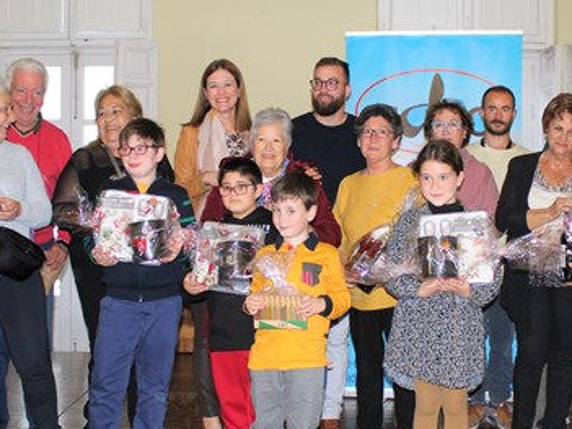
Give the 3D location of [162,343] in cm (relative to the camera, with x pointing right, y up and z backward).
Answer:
(-48, -50, -334)

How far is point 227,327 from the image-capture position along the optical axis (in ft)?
11.0

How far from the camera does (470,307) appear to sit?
310 cm

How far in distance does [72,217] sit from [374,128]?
127cm

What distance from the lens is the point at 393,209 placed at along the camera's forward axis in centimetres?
359

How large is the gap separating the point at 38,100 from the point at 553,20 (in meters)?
4.52

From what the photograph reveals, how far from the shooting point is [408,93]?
5385 millimetres

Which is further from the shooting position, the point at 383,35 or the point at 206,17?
the point at 206,17

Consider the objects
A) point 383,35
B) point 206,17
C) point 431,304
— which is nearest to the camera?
point 431,304

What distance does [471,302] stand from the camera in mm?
3094

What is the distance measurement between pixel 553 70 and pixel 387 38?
1724 millimetres

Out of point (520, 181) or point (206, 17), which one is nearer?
point (520, 181)

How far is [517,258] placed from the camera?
335 cm

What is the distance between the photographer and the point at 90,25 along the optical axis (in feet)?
22.9

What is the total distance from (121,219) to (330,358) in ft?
4.32

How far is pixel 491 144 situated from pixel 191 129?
59.3 inches

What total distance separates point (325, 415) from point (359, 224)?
0.97 m

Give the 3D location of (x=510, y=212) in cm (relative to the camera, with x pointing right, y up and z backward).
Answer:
(97, 1, -370)

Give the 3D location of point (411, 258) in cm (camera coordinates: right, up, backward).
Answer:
(45, -16, -308)

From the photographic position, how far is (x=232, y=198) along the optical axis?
3.24m

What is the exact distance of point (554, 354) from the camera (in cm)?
371

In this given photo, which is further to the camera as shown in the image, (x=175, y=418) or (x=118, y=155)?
(x=175, y=418)

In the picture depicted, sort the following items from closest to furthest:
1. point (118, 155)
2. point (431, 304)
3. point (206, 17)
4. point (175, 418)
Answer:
point (431, 304), point (118, 155), point (175, 418), point (206, 17)
